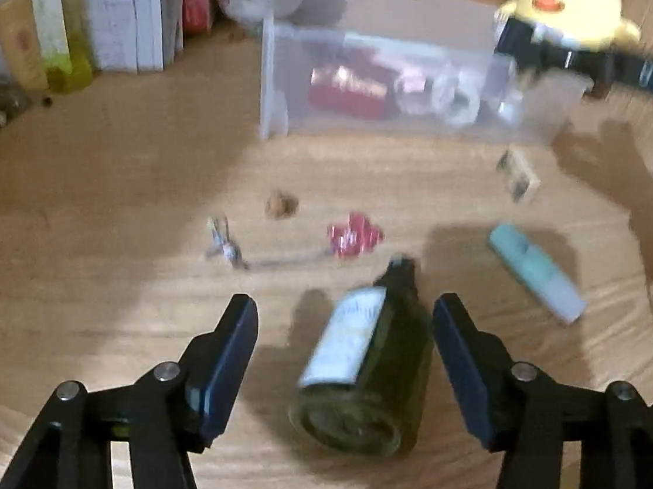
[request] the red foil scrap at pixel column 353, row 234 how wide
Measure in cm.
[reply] 2.0 centimetres
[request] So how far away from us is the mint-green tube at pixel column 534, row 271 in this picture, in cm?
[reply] It's about 17.8 centimetres away.
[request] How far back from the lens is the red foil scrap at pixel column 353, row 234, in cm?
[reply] Around 19.1 centimetres.
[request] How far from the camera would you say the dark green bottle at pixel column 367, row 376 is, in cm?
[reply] That's 9.5 centimetres.
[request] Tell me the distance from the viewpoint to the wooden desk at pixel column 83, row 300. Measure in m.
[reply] Maybe 0.137 metres.
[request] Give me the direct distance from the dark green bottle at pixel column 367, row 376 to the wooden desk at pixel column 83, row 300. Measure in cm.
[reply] Just about 14.1 centimetres.
